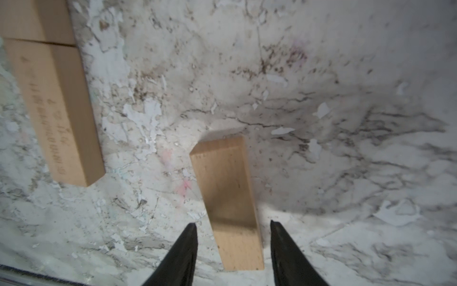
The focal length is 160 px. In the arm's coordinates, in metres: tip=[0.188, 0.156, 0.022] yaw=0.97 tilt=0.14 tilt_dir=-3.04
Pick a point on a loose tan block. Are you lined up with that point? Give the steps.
Loose tan block: pixel (227, 188)
Where the gripper would land: (231, 226)
Offset right in the picture ≈ -0.001 m
Offset up in the picture ≈ 0.027 m
Picture right, in the arm's axes = (cos(yaw), sin(yaw)) = (cos(0.97), sin(0.97)) = (0.565, 0.825)
Picture up, in the arm's axes = (-sin(yaw), cos(yaw)) = (-0.825, 0.565)
Move = offset right · picture right + offset up · picture up = -0.001 · (0.565, 0.825) + 0.027 · (-0.825, 0.565) = (-0.023, 0.014) m
Goal = tip + move = (0.188, 0.156) + (-0.023, 0.014) = (0.165, 0.170) m
Distance to move = √((-0.023)² + 0.014²) = 0.027 m
Lined up (within 0.02 m)? 0.027 ≥ 0.02, so no
